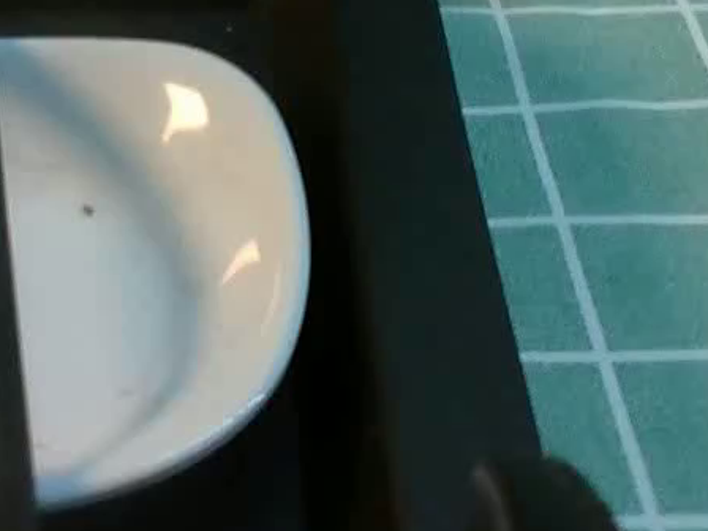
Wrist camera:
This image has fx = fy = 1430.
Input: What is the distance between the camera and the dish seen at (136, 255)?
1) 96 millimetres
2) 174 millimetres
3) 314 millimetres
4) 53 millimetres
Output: 3
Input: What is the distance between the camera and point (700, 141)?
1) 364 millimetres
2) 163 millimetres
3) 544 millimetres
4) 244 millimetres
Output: 1
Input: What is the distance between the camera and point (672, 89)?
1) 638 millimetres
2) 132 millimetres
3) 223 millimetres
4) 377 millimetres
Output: 4
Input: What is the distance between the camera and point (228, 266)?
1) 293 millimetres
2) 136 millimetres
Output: 1
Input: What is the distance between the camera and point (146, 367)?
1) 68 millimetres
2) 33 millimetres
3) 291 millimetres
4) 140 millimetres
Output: 3
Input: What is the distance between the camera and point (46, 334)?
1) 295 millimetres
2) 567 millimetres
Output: 1
